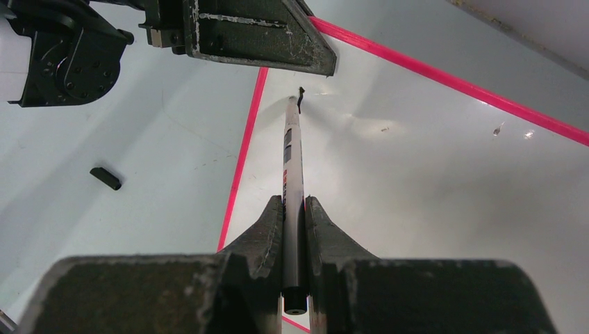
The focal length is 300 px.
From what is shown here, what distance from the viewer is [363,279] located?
0.03 metres

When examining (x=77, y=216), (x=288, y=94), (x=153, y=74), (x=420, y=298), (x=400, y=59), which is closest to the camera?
(x=420, y=298)

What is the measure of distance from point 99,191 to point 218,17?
32.9cm

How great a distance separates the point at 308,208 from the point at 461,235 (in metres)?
0.14

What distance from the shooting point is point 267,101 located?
0.20 meters

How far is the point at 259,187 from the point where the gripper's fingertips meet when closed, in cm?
9.8

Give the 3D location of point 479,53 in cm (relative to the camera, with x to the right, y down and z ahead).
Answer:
(27.8, -17.4, 45.0)

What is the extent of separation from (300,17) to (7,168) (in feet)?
1.51

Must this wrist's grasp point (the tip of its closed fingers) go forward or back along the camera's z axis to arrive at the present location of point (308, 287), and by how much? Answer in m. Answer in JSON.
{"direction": "back", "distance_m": 0.048}

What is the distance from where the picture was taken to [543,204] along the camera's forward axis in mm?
180

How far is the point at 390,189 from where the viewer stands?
0.21 m

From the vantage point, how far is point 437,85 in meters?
0.17

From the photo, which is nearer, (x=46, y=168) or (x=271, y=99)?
(x=271, y=99)

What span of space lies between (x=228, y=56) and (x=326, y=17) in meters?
0.34

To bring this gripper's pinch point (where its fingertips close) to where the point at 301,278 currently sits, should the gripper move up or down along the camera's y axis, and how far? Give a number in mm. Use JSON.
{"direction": "down", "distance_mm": 21}

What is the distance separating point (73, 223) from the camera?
37.8cm

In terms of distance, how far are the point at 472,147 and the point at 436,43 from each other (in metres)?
0.34

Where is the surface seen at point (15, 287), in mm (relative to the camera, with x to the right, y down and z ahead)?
(-341, 145, 360)

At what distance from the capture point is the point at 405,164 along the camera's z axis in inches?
7.69

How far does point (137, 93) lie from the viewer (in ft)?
1.38

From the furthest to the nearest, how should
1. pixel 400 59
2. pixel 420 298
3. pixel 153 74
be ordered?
1. pixel 153 74
2. pixel 400 59
3. pixel 420 298

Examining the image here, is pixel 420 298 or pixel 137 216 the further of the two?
pixel 137 216

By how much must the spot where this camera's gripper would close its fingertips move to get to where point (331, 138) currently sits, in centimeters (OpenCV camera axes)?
(2.4, -3.7, 5.3)

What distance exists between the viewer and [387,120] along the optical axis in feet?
0.61

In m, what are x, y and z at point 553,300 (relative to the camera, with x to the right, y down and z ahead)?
(0.183, 0.094, 0.211)

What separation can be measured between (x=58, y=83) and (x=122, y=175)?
0.676 feet

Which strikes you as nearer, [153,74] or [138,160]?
[138,160]
